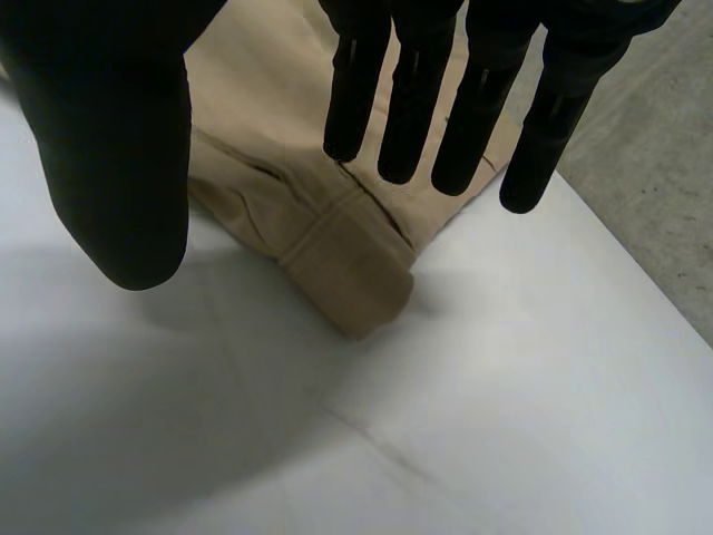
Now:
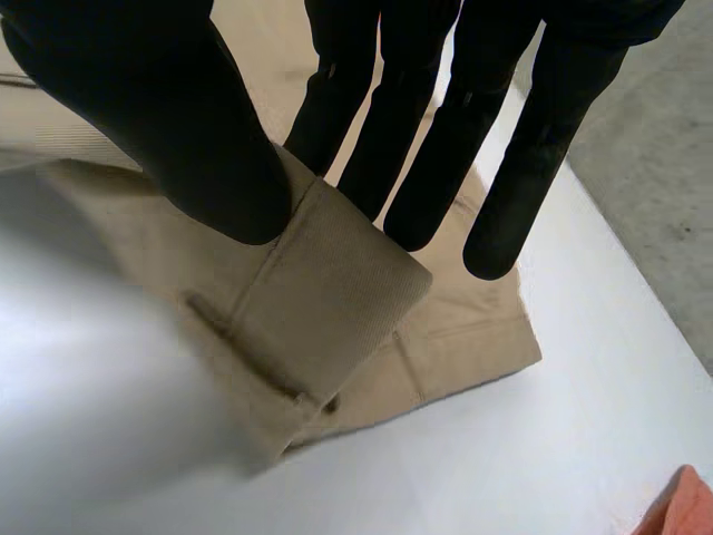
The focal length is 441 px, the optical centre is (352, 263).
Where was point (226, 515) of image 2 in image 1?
out of view
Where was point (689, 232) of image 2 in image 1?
out of view
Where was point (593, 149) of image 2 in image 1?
[597, 163]
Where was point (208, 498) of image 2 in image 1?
out of view
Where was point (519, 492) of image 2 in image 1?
out of view
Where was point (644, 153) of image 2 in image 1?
[662, 161]
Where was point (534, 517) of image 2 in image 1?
out of view
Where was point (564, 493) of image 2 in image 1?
out of view
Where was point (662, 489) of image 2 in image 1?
out of view
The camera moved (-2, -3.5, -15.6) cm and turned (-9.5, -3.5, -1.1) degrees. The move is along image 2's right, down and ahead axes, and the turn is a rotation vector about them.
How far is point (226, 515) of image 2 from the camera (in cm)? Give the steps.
In image 1: out of view, so can't triangulate
Depth: about 19.7 cm
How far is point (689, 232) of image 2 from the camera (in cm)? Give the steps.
In image 1: out of view, so can't triangulate
Depth: about 58.1 cm
